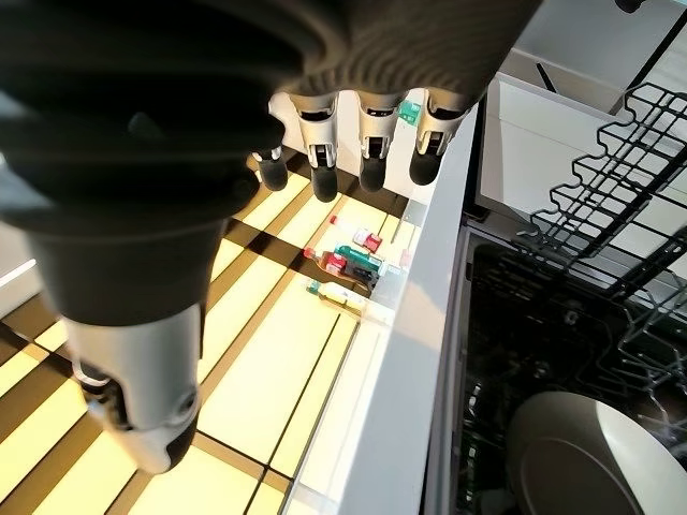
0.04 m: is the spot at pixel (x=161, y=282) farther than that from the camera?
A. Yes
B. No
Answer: A. Yes
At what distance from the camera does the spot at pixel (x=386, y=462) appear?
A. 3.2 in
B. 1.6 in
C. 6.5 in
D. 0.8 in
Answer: C. 6.5 in
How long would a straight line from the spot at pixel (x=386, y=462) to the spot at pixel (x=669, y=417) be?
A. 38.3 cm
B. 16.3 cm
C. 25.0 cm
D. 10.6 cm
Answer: A. 38.3 cm
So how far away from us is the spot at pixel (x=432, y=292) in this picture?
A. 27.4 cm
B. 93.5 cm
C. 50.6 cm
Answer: A. 27.4 cm
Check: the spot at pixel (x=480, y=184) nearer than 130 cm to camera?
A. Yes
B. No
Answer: A. Yes
